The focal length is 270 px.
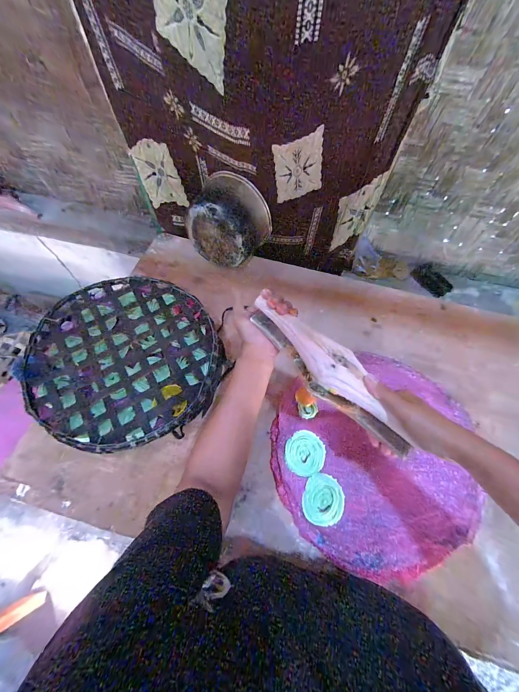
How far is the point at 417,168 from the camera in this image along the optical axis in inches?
23.58

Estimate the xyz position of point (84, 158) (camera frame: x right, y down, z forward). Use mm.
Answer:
(-524, -561, 798)

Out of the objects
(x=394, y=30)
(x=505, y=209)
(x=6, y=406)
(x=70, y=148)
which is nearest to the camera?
(x=394, y=30)

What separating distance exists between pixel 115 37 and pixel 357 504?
0.856m

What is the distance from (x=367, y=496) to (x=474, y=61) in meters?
0.752

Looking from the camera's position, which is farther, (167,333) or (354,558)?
(167,333)

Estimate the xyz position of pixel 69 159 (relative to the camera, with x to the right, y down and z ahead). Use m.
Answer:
(-0.576, -0.567, 0.808)

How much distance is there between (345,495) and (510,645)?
0.941 ft

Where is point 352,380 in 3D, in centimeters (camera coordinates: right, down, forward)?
(12.3, 4.6, 35.1)

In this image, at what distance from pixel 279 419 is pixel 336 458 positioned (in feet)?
0.412

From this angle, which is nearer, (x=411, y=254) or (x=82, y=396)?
(x=82, y=396)

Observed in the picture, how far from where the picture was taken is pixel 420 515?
45.0cm

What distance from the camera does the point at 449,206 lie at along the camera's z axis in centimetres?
65.2

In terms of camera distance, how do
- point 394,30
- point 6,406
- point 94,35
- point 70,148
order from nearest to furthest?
point 394,30 < point 94,35 < point 70,148 < point 6,406

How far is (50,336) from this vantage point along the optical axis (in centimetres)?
54.0

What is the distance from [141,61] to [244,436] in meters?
0.641

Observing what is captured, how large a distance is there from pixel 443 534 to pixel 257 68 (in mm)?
805

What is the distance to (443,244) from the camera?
733 mm

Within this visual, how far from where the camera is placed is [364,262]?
76.9 cm

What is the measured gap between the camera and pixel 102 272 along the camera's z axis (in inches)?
39.76

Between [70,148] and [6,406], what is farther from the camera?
[6,406]

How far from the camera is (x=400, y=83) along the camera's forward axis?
387mm

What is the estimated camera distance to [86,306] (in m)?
0.572
